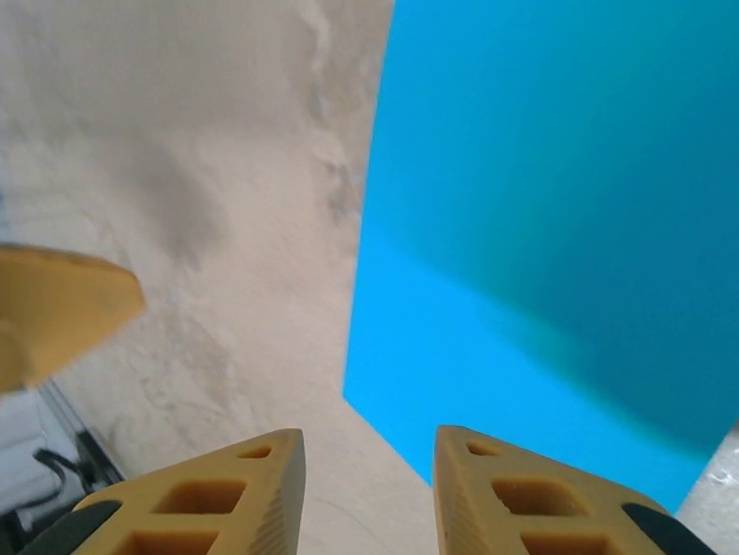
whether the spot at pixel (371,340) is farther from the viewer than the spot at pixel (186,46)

Nope.

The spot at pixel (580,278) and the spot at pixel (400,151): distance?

Approximately 5.8 centimeters.

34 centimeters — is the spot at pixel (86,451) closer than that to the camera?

Nope.

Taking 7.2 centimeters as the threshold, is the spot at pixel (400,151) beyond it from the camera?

Yep.

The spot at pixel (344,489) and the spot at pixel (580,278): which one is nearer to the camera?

The spot at pixel (580,278).

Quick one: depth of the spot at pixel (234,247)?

Approximately 20.2 centimeters.

